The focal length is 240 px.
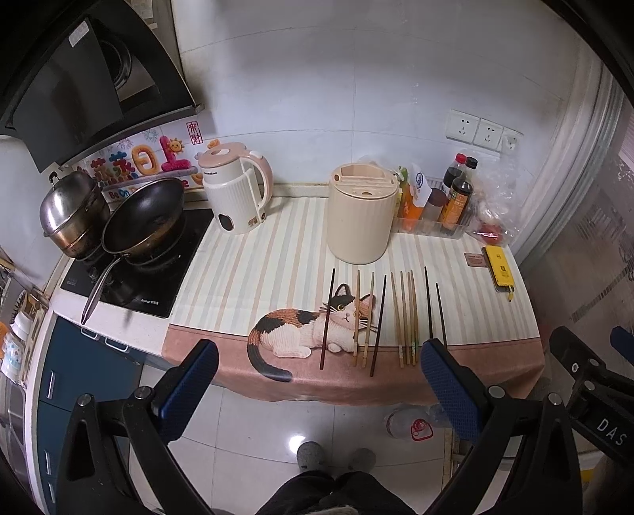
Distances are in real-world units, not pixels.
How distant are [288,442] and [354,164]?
1116 mm

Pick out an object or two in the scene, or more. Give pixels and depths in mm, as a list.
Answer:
- bench [277, 246]: 610 mm
- striped mat [254, 269]: 567 mm

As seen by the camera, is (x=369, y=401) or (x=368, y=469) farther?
(x=368, y=469)

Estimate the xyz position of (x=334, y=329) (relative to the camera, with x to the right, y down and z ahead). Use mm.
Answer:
(28, 122, 476)

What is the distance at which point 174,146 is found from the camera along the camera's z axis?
0.571m

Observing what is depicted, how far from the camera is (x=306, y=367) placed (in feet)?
1.411

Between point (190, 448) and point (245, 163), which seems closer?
point (245, 163)

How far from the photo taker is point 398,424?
79.1cm

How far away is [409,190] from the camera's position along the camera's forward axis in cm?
57.6

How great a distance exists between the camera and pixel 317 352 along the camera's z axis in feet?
1.466

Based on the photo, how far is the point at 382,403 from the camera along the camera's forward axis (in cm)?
46.2

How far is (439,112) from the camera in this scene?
1.530ft

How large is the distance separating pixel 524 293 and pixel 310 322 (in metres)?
0.597

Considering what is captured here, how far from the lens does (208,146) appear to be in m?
0.586

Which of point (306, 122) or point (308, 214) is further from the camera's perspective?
point (308, 214)

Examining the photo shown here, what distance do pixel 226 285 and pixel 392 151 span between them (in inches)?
21.74

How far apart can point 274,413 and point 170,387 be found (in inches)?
43.93

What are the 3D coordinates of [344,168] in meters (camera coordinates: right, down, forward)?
(0.052, -0.213, 0.487)
